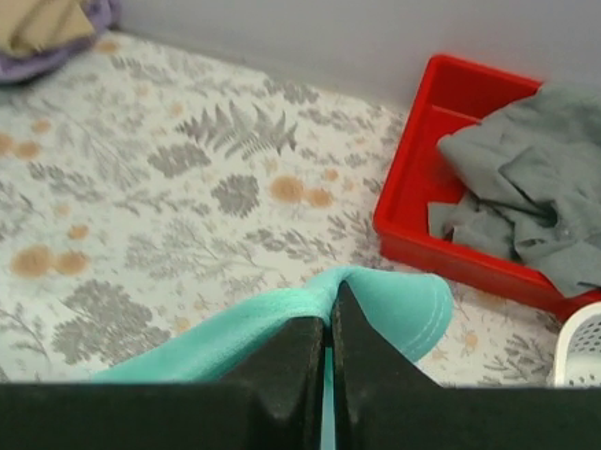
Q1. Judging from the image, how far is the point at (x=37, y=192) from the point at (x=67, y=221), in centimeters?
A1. 5.8

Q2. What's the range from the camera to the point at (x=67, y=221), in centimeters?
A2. 61.7

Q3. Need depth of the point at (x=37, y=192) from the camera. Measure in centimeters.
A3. 63.8

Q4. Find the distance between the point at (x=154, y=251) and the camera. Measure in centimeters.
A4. 60.0

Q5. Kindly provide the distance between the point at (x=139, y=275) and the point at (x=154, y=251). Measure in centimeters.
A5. 3.1

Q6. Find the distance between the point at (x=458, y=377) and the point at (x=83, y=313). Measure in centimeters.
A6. 38.5

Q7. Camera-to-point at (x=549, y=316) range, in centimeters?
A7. 57.0

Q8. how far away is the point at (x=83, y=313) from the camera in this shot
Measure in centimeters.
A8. 55.8

